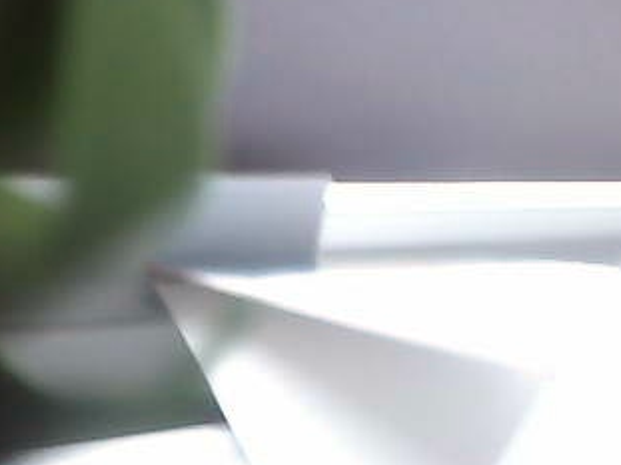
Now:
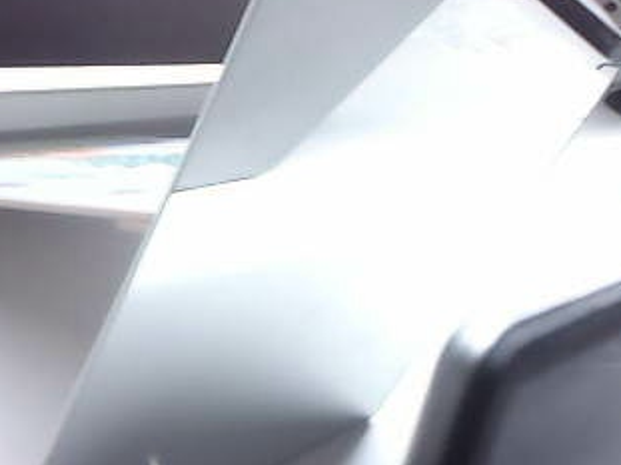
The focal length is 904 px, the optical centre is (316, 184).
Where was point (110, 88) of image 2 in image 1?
[469, 208]
